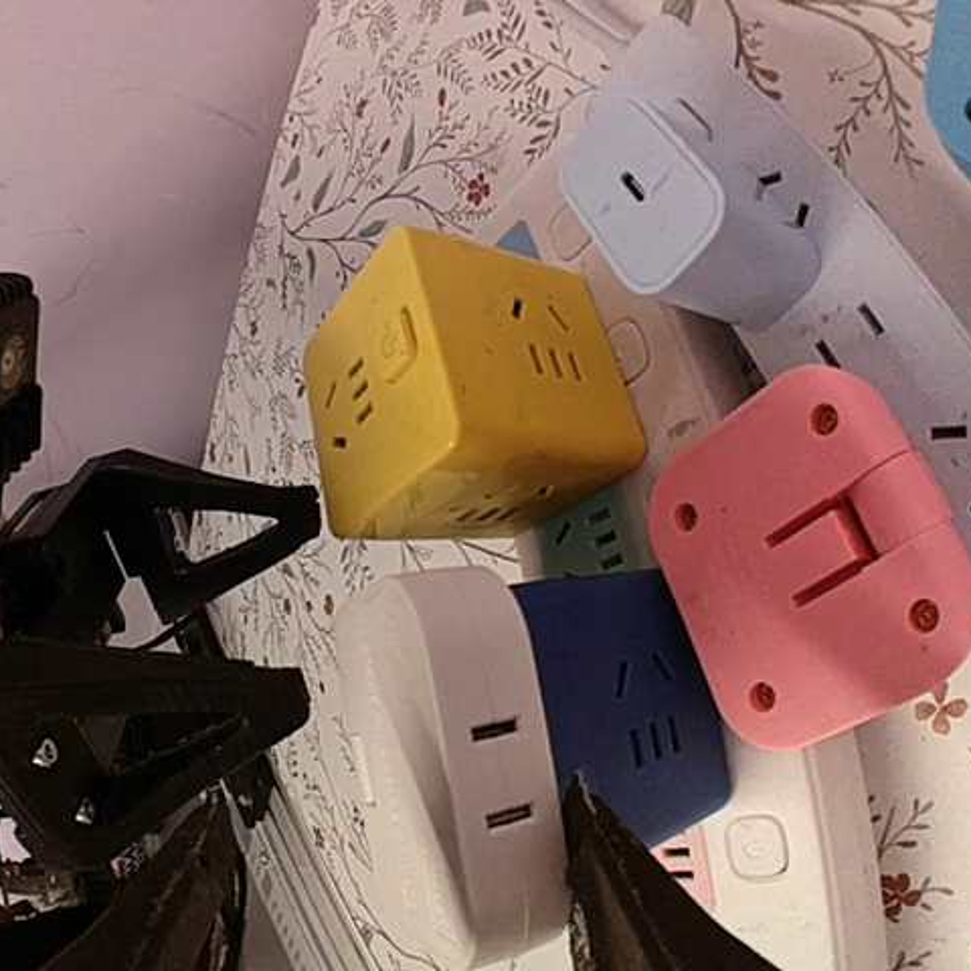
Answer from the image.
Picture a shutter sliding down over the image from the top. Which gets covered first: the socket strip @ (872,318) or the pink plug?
the socket strip

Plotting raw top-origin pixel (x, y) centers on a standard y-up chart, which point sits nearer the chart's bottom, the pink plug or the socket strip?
the socket strip

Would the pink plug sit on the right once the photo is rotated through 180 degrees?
no

